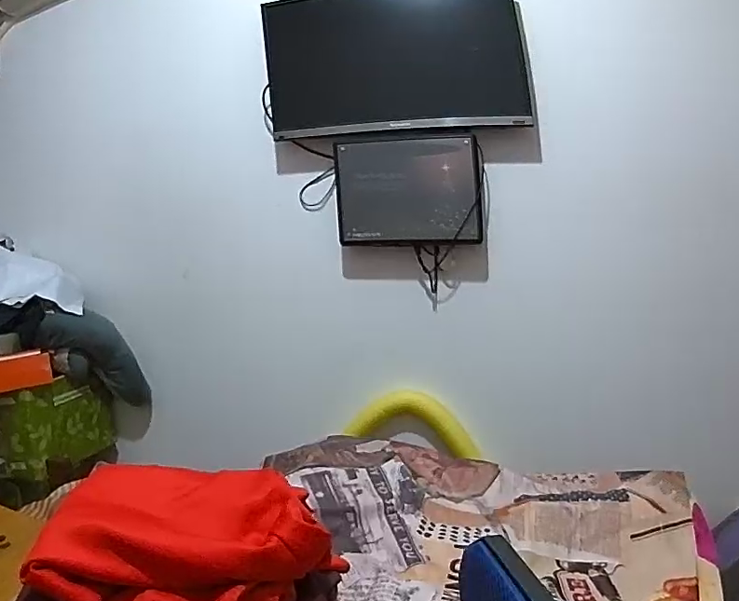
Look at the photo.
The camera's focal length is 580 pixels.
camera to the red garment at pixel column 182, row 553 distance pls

The red garment at pixel column 182, row 553 is at a depth of 38.7cm.

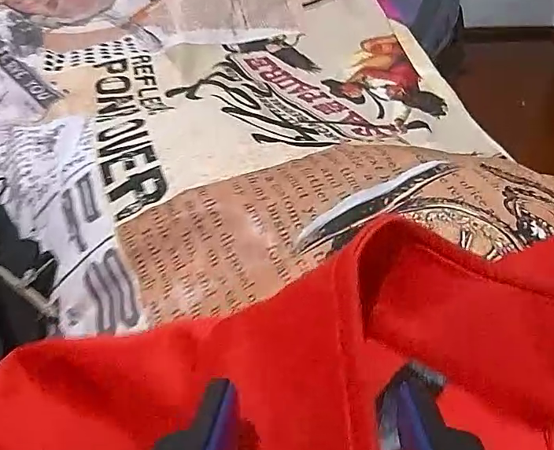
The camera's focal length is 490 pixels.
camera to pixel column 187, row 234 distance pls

Pixel column 187, row 234 is at a depth of 28.8cm.

